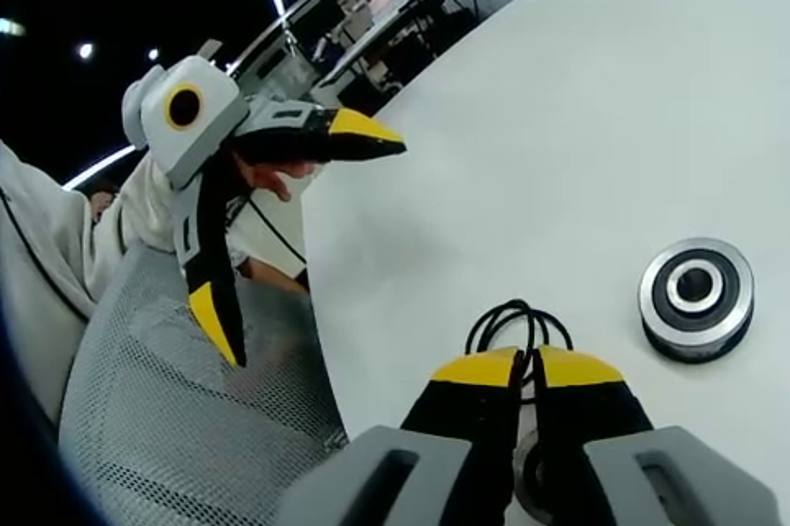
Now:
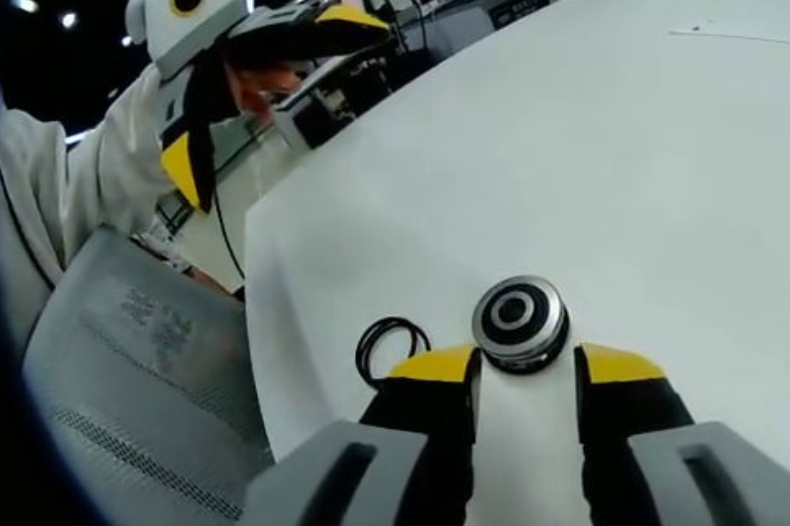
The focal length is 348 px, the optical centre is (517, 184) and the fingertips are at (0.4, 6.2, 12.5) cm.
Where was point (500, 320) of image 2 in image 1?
[679, 297]
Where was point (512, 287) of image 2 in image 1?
[686, 255]
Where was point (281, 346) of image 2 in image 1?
[358, 345]
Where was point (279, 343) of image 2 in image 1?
[355, 340]
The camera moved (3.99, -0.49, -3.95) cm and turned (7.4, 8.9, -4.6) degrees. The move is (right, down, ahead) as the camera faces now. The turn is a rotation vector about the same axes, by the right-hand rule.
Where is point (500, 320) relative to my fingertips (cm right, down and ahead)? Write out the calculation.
In image 1: (679, 297)
Lens distortion: too large to triangulate
Depth by eye: about 14.0 cm
Right of the camera: about -0.7 cm
Down from the camera: about 5.8 cm
From the fingertips = (right, down, depth) - fingertips = (-0.7, 5.8, 14.0) - (0.4, 6.2, 12.5) = (-1.1, -0.4, 1.5) cm
If I closed now, would that point be between the fingertips? maybe
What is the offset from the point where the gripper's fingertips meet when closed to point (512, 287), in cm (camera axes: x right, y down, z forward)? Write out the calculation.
In image 1: (686, 255)
Lens distortion: too large to triangulate
Depth by eye: about 15.3 cm
Right of the camera: about -0.2 cm
Down from the camera: about 4.7 cm
From the fingertips = (right, down, depth) - fingertips = (-0.2, 4.7, 15.3) - (0.4, 6.2, 12.5) = (-0.6, -1.5, 2.8) cm
If I closed now, would that point be between the fingertips? no
